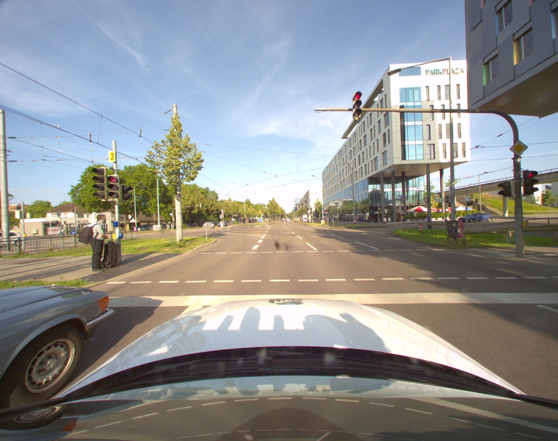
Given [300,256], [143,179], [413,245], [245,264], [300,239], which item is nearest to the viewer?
[245,264]

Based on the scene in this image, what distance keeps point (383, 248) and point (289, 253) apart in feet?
15.0

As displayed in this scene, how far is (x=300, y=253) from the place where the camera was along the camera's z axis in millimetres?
9007

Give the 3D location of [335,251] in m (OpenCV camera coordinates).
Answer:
(2.31, 1.41, 9.19)

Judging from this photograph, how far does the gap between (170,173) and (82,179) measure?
5053cm

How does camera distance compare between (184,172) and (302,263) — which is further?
(184,172)

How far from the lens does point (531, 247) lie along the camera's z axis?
877 cm

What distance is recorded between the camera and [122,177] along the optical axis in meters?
45.6

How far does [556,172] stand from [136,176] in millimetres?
76919

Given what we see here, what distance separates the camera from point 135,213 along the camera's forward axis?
60.0 meters

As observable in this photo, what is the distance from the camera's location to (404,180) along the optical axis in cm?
4430

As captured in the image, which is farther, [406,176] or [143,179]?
[143,179]

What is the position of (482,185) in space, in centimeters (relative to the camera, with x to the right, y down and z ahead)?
(4192, -692, 4395)

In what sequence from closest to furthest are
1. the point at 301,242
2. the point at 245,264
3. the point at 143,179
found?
the point at 245,264, the point at 301,242, the point at 143,179

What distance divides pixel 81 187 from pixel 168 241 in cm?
4473

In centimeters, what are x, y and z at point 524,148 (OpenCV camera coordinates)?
(841, -243, 727)

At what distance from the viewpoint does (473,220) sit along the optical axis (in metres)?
31.9

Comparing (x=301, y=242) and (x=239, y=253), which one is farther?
(x=301, y=242)

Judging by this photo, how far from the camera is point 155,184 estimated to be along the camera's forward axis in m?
51.1

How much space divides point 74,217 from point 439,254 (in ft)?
287

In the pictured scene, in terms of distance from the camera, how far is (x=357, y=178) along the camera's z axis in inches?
2230

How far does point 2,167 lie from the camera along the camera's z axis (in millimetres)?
13439

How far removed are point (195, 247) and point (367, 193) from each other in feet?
155
